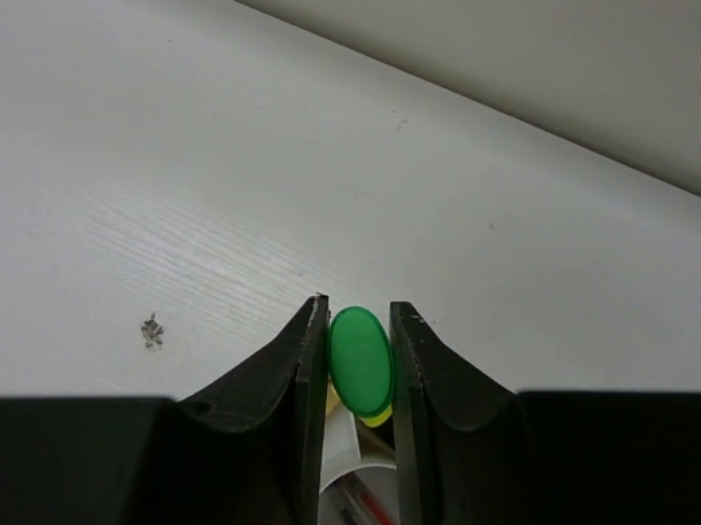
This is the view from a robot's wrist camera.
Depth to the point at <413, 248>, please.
36.9 centimeters
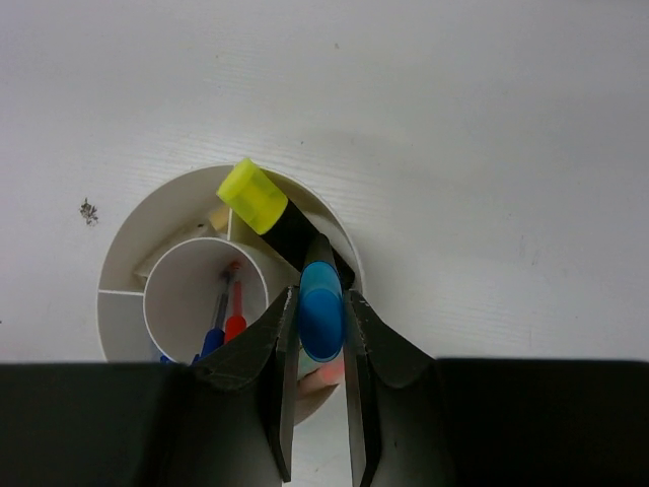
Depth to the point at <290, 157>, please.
31.0 centimeters
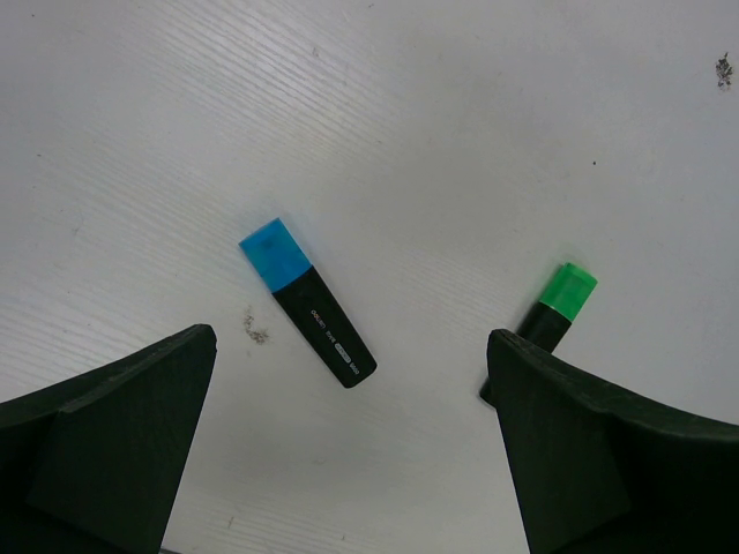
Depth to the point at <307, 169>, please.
25.0 centimeters
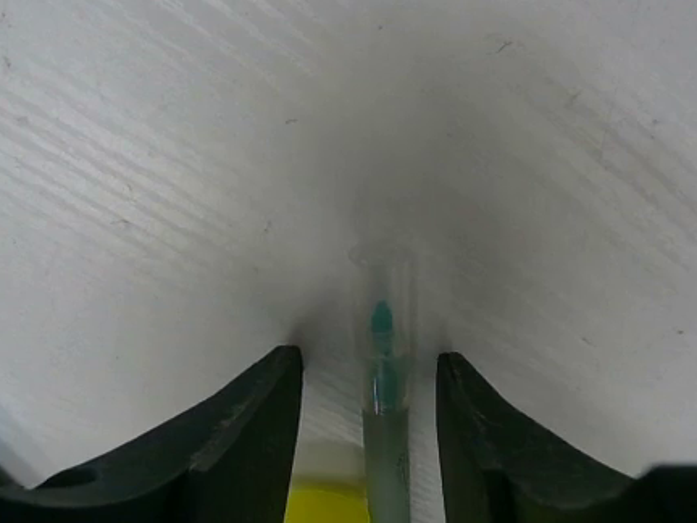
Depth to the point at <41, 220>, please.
13.9 centimeters
